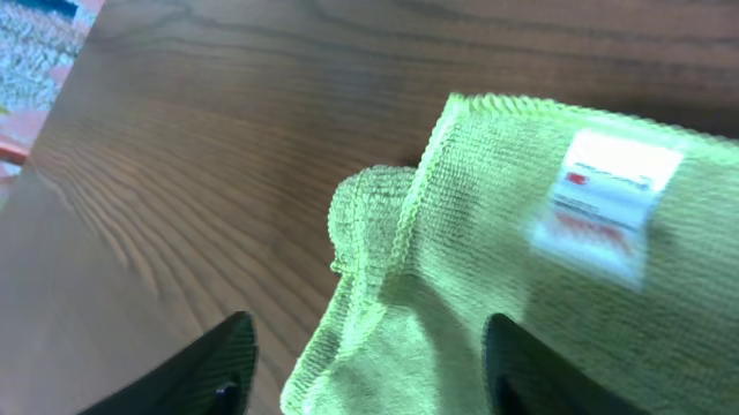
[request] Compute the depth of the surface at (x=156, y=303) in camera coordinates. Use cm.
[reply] 26.5
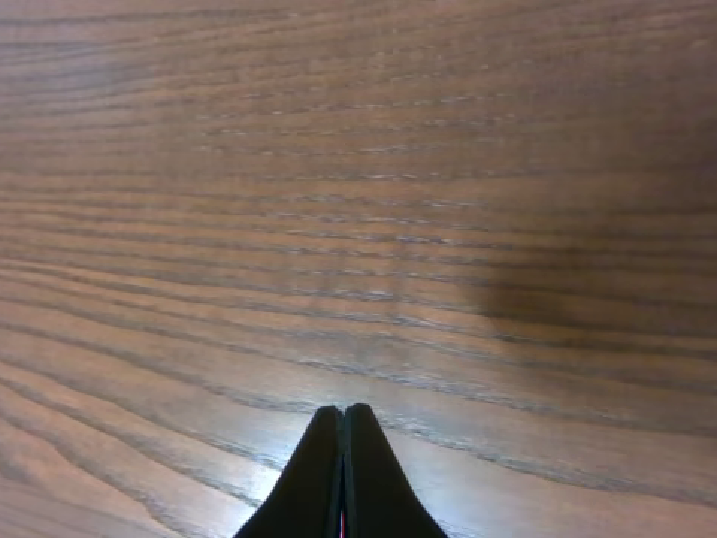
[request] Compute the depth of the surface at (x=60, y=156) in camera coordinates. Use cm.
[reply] 20.4
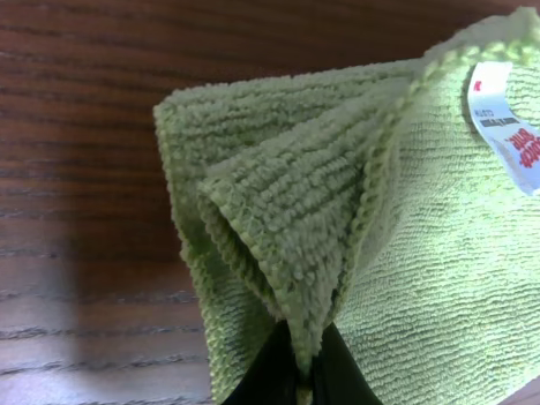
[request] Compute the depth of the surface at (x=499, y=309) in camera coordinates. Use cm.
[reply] 12.0
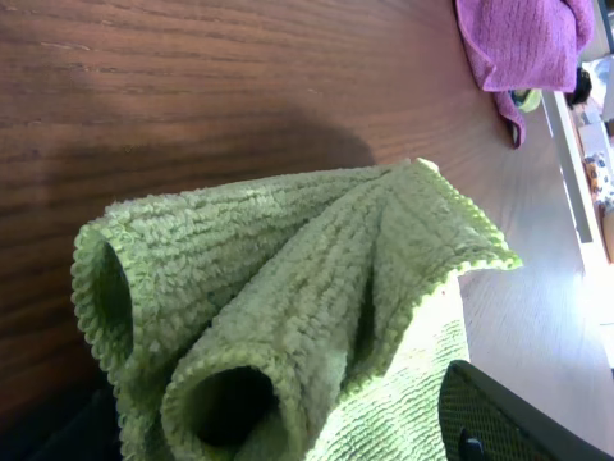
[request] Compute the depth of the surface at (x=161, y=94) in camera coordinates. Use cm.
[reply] 11.7
